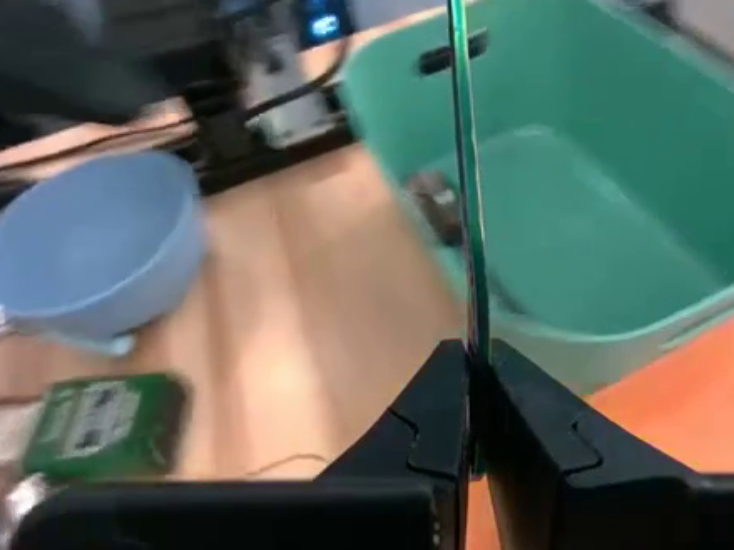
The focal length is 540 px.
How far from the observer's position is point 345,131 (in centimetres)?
49.4

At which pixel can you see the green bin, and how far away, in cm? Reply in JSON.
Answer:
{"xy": [619, 198], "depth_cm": 39.2}

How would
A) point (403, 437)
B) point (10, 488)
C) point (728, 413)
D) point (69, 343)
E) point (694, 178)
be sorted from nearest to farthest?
point (403, 437) < point (728, 413) < point (694, 178) < point (10, 488) < point (69, 343)

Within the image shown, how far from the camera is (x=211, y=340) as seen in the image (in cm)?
39.8

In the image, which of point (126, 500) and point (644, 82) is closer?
point (126, 500)

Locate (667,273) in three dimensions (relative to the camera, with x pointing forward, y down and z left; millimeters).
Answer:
(342, -1, -201)

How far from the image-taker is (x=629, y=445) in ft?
0.201

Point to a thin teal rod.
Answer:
(467, 176)

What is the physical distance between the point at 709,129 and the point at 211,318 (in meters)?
0.353

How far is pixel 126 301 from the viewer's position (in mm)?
363

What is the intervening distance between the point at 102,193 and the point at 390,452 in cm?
44.2

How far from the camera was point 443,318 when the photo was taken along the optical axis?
36.4 centimetres

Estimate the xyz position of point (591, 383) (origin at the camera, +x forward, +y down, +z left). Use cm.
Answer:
(25.0, 5.2, -10.7)

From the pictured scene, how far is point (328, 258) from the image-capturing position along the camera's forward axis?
42.1 centimetres

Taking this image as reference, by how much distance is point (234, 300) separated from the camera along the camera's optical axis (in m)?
0.416

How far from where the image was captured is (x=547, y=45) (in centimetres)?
40.3

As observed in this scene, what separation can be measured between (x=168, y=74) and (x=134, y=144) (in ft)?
0.621

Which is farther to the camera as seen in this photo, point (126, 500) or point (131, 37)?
point (131, 37)

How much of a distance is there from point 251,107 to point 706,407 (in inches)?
15.69
